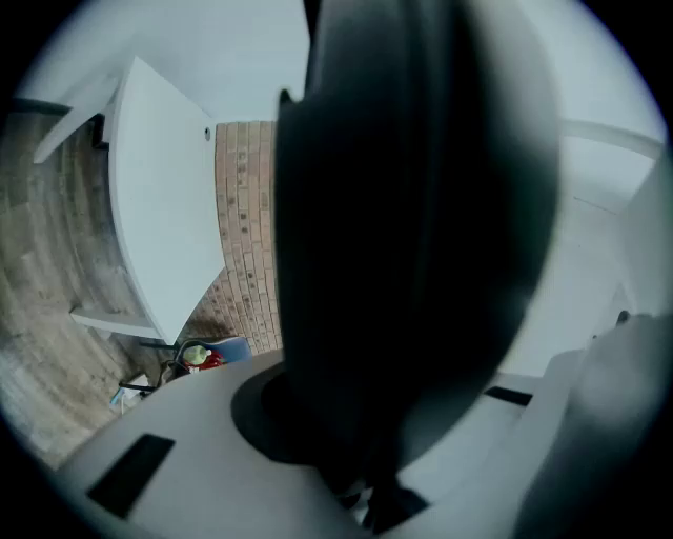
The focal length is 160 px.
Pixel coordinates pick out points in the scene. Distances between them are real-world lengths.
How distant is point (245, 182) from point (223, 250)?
1.606ft

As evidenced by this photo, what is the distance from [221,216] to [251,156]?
43.5 cm

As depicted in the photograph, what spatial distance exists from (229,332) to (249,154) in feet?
4.874

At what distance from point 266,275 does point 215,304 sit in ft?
1.796

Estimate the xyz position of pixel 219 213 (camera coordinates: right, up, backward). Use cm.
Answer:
(-80.7, 37.3, -87.0)

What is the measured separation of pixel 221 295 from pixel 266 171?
1.006 m

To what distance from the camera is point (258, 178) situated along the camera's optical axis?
2.848 feet

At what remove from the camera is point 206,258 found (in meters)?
0.730

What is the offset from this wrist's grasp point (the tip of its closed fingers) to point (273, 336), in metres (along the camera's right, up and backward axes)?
(-0.686, -0.619, -1.353)

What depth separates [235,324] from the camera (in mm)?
1265

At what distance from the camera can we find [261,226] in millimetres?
1007

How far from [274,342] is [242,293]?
672 mm

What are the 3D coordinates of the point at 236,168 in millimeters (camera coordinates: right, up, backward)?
(-659, 630, -794)

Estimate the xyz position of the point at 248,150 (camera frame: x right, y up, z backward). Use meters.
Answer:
(-0.575, 0.742, -0.769)

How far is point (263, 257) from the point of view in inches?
43.43

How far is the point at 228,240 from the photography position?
0.966m

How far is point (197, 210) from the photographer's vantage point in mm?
608

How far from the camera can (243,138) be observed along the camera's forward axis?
2.375ft

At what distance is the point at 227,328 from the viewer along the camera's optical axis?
1256 mm
